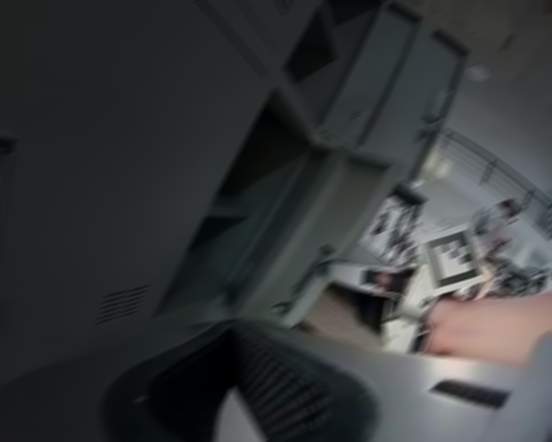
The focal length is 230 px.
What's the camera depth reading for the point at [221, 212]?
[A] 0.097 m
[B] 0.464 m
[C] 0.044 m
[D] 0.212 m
B
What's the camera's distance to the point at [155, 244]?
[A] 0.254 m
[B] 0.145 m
A
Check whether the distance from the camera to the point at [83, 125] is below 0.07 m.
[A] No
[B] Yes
A
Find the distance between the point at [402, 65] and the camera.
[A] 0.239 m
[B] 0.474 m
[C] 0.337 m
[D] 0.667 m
B
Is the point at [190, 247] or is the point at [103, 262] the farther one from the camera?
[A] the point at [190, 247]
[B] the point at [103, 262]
A
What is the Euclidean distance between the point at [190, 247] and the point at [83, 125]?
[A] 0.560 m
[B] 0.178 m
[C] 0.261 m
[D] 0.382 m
A
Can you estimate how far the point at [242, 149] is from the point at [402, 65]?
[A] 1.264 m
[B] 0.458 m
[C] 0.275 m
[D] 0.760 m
B
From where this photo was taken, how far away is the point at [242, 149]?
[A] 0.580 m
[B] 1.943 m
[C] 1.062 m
A
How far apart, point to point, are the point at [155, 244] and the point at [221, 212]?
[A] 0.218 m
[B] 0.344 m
A
